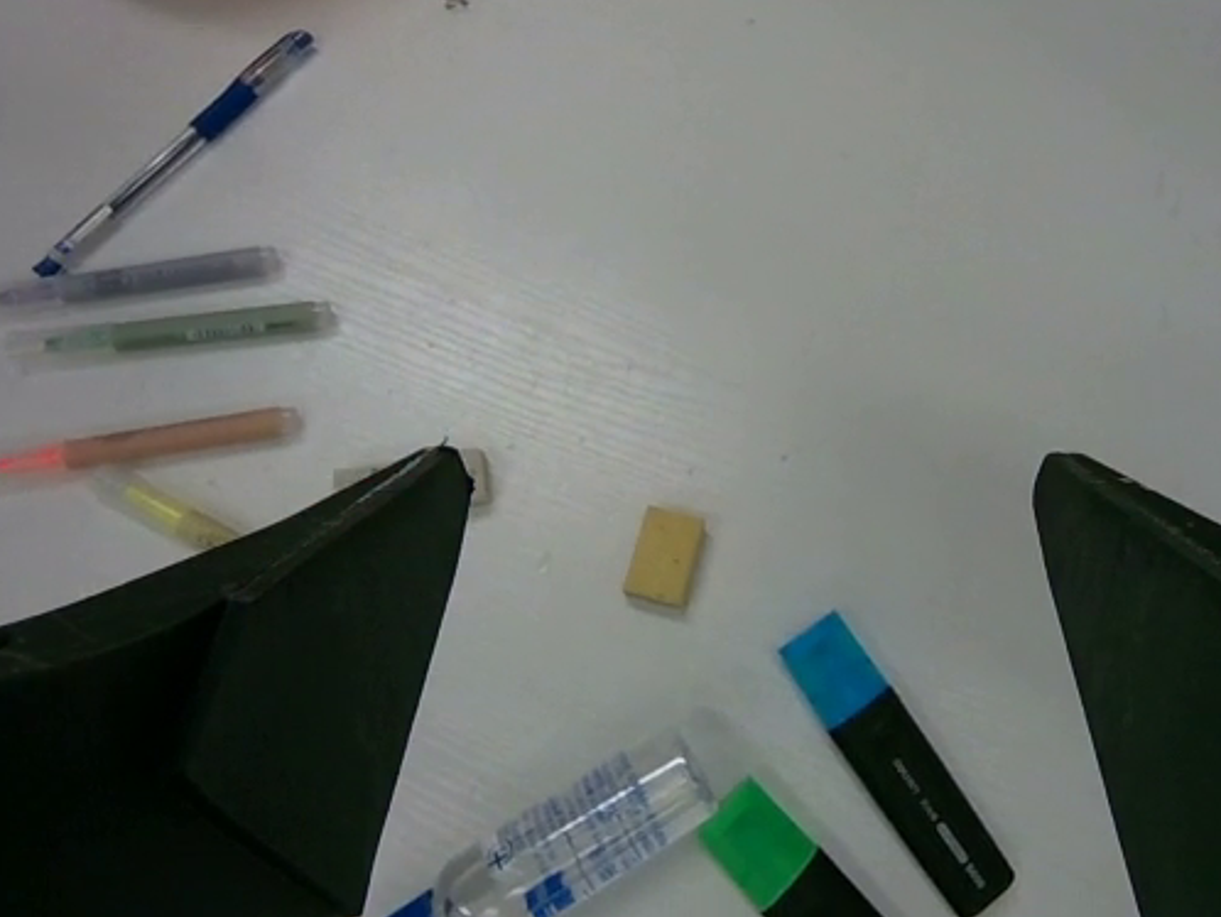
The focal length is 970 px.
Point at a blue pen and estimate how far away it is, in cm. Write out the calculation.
Pixel: (297, 45)
Opposite edges: (44, 276), (308, 32)
Size in pixels = √((308 − 44)² + (276 − 32)²) = 359 px
Actual size ≈ 14.9 cm
Depth = focal length × actual size ÷ size in pixels = 970 × 14.9 ÷ 359 = 40.3 cm
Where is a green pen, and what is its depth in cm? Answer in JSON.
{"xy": [307, 317], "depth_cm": 37.8}
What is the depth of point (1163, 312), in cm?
40.9
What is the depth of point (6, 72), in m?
0.420
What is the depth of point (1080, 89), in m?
0.452
